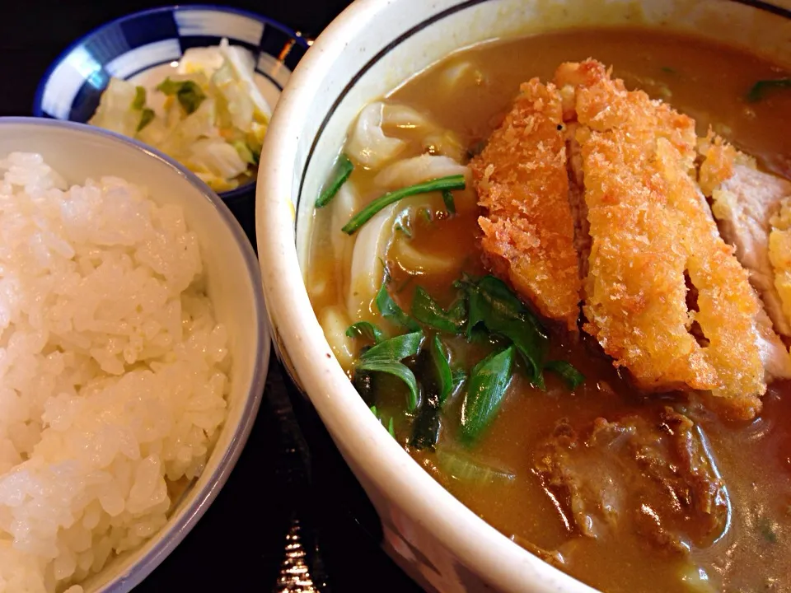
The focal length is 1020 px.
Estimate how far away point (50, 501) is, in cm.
25.8
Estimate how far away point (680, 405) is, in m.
0.25
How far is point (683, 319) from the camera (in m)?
0.24
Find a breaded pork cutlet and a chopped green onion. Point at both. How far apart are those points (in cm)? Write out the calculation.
Breaded pork cutlet: at (659, 248), depth ≈ 25.0 cm
Chopped green onion: at (401, 194), depth ≈ 27.2 cm
Gap across the image ≈ 6.5 cm
Depth gap = 27.2 − 25.0 = 2.2 cm
Distance = √(gap across the image² + depth gap²) = √(6.5² + 2.2²) = 6.9 cm
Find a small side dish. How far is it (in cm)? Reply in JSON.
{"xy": [195, 113], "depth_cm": 37.0}
